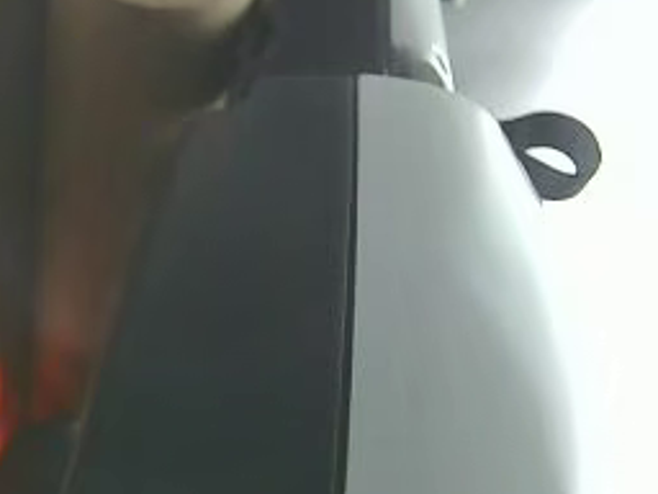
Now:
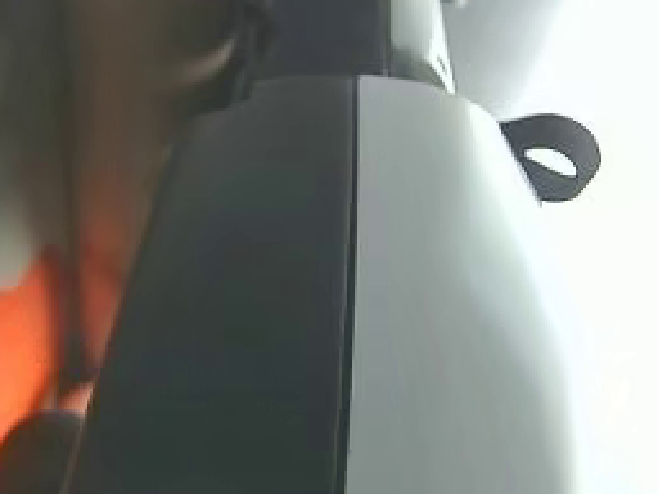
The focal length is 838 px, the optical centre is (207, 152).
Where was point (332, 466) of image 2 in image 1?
on the gripper
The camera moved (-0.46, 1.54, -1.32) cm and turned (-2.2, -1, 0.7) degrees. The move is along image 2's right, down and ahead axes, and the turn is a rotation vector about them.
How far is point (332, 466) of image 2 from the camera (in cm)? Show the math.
Same point in image 1: it moves with the camera, so can't triangulate
Depth by eye: about 5.5 cm
